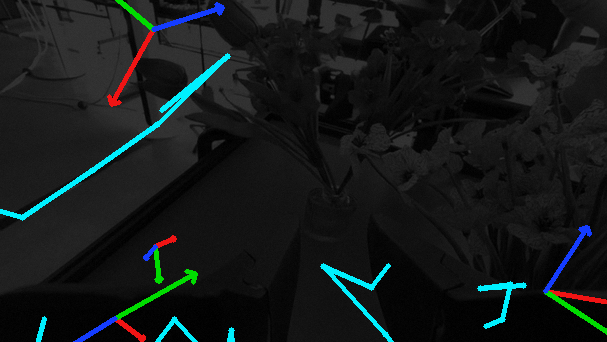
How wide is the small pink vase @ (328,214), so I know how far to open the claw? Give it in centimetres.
6.5 cm
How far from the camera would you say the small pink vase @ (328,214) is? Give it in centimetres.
40.9 cm
